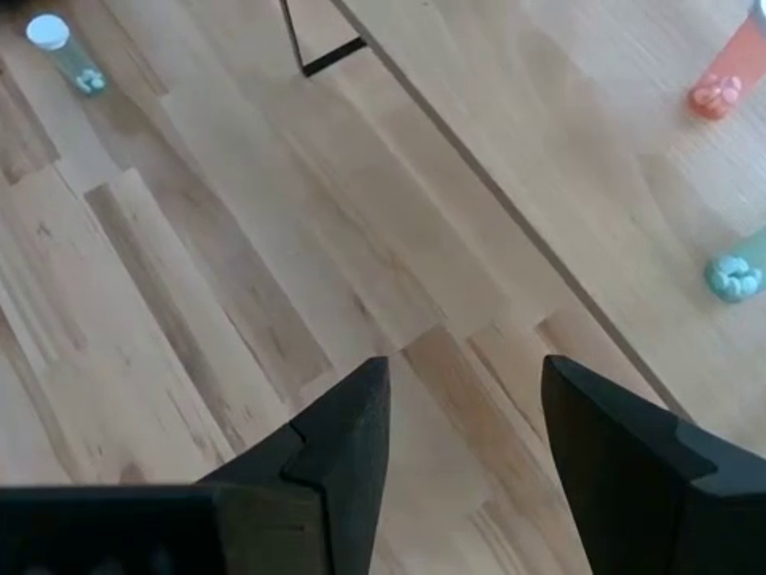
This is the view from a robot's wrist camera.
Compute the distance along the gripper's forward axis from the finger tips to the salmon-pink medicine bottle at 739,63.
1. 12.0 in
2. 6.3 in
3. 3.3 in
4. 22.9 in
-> 2.
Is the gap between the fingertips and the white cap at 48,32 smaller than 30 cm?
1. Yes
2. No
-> 2.
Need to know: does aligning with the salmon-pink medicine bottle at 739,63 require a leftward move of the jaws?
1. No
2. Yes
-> 1.
